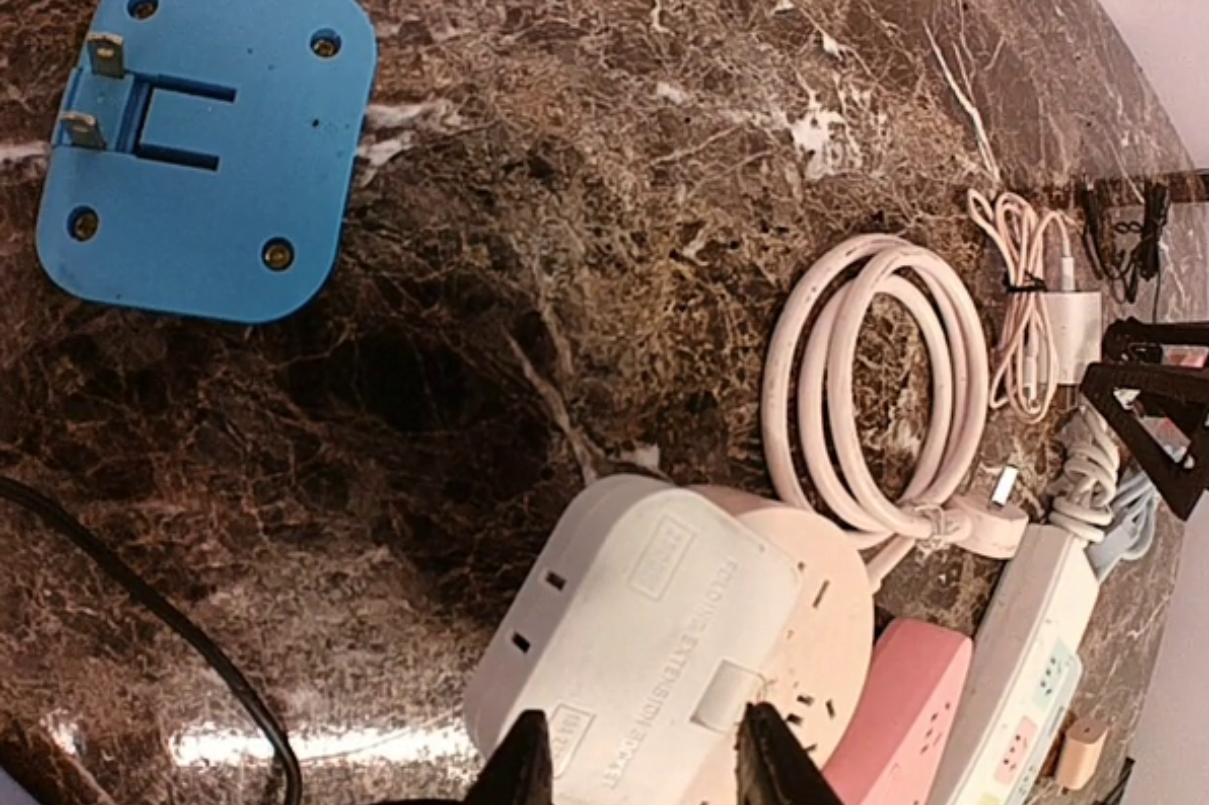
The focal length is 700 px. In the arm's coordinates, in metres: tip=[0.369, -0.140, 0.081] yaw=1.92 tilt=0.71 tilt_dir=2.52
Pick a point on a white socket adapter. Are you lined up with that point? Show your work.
White socket adapter: at (642, 629)
Going straight down, the gripper lands at: (574, 682)
Offset right in the picture ~ 0.014 m
Offset up in the picture ~ 0.008 m
Picture right, in the arm's axes = (cos(yaw), sin(yaw)) = (cos(1.92), sin(1.92)) = (-0.342, 0.940)
Picture up, in the arm's axes = (-sin(yaw), cos(yaw)) = (-0.940, -0.342)
Move = offset right * picture right + offset up * picture up = 0.014 * (-0.342, 0.940) + 0.008 * (-0.940, -0.342) = (-0.012, 0.010) m
Goal = tip + move = (0.369, -0.140) + (-0.012, 0.010) = (0.357, -0.130) m
Distance to move = sqrt((-0.012)**2 + 0.010**2) = 0.016 m
Lined up (within 0.02 m)? 0.016 < 0.02, so yes
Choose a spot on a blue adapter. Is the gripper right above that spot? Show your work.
Blue adapter: at (224, 76)
Going straight down, the gripper lands at: (574, 682)
Offset right in the picture ~ -0.052 m
Offset up in the picture ~ 0.106 m
Picture right, in the arm's axes = (cos(yaw), sin(yaw)) = (cos(1.92), sin(1.92)) = (-0.342, 0.940)
Picture up, in the arm's axes = (-sin(yaw), cos(yaw)) = (-0.940, -0.342)
Move = offset right * picture right + offset up * picture up = -0.052 * (-0.342, 0.940) + 0.106 * (-0.940, -0.342) = (-0.082, -0.085) m
Goal = tip + move = (0.369, -0.140) + (-0.082, -0.085) = (0.287, -0.225) m
Distance to move = sqrt((-0.082)**2 + (-0.085)**2) = 0.118 m
Lined up (within 0.02 m)? 0.118 >= 0.02, so no
